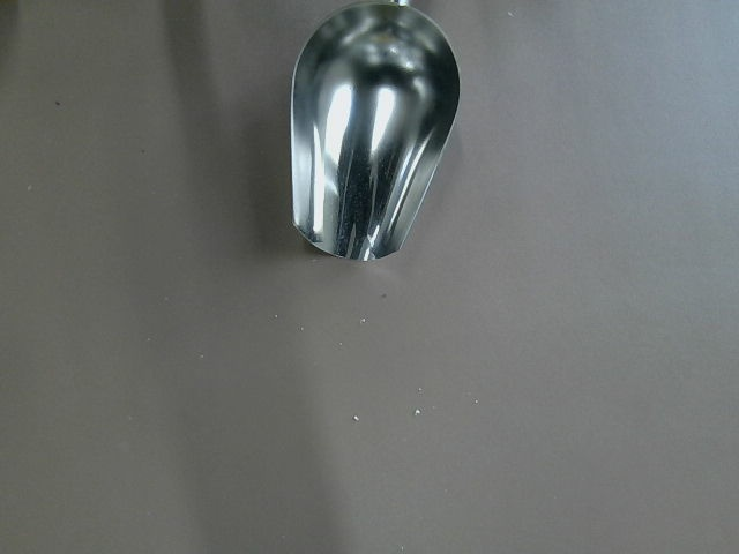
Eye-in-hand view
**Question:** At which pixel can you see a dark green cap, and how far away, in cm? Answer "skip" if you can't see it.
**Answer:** skip

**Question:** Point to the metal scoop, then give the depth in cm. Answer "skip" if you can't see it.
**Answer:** <370, 127>, 32.3 cm

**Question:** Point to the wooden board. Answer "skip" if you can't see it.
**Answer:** skip

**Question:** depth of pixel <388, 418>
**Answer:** 34.5 cm

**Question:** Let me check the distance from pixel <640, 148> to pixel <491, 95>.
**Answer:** 10.3 cm

